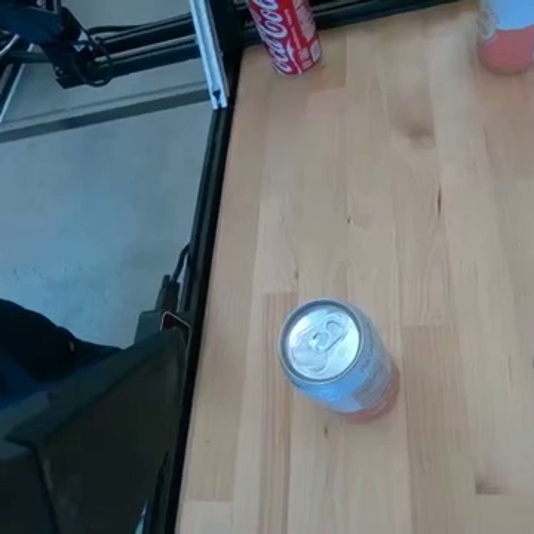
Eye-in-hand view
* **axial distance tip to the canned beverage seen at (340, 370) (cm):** 15
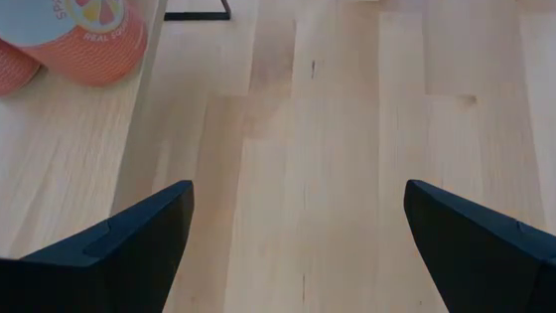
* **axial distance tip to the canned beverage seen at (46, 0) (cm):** 6
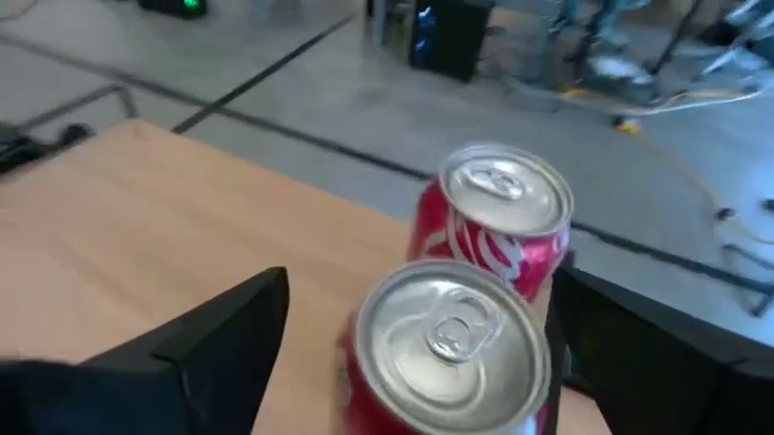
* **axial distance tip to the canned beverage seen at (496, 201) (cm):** 5
